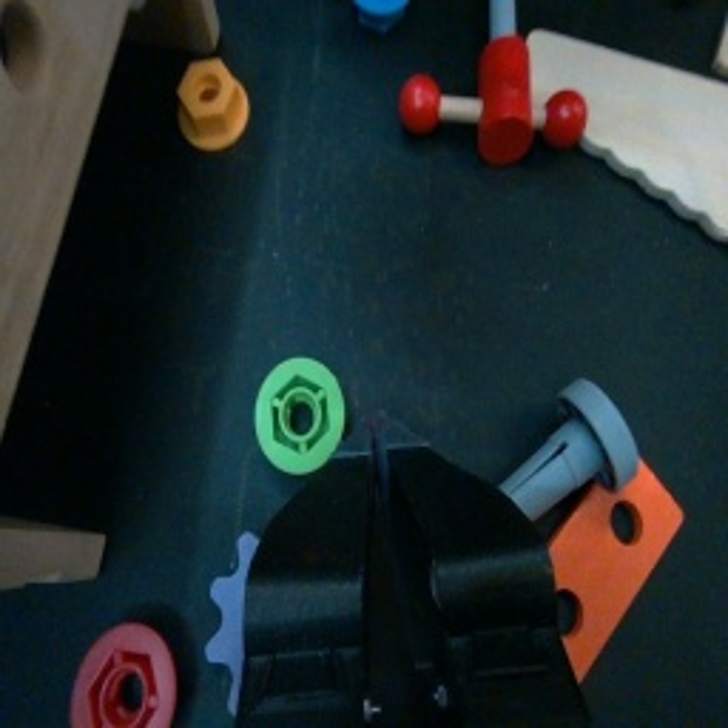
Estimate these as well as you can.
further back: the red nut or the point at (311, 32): The point at (311, 32)
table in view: Yes
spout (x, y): No spout in this image
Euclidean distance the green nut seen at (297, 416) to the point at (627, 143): 183 millimeters
